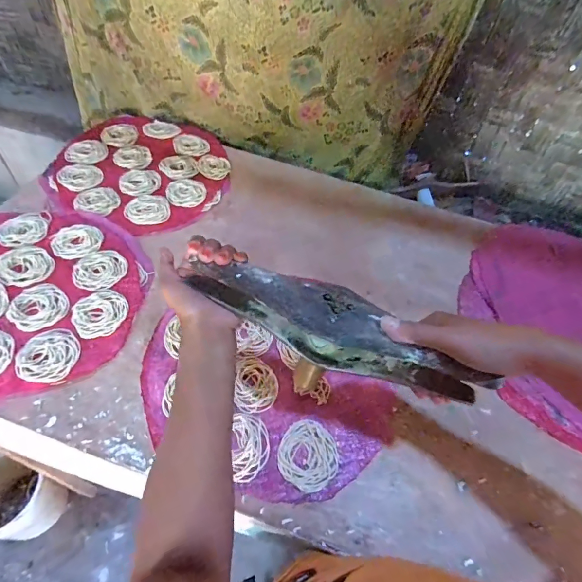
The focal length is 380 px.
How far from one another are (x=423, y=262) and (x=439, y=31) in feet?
1.326

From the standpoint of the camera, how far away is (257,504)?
17.52 inches

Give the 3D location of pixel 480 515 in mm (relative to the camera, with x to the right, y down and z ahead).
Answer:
(227, 270, 461)

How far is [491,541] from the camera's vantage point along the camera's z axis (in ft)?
1.464

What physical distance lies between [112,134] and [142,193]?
0.203m

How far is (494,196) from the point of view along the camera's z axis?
0.922 m

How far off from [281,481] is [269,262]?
38.3cm

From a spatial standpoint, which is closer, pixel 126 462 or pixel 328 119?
pixel 126 462

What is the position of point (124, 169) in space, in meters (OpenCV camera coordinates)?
(-0.330, -0.240, 0.758)

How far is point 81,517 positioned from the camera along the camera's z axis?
116.3cm

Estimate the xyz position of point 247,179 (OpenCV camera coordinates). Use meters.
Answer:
(-0.086, -0.222, 0.765)

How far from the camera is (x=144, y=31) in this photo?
80.5 cm

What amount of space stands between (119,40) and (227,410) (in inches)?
32.89

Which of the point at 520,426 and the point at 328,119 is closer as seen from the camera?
the point at 520,426

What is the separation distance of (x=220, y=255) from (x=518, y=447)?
0.470 m

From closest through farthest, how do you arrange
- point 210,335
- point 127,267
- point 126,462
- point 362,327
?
point 362,327, point 210,335, point 126,462, point 127,267

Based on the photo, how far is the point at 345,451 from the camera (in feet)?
1.595

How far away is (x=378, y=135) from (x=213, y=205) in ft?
1.245

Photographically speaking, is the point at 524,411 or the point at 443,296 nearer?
the point at 524,411

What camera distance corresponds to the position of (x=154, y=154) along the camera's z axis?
802 mm

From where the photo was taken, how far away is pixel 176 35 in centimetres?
77.3

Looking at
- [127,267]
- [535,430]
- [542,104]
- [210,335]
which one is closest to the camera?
[210,335]

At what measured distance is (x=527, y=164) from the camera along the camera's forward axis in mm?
872
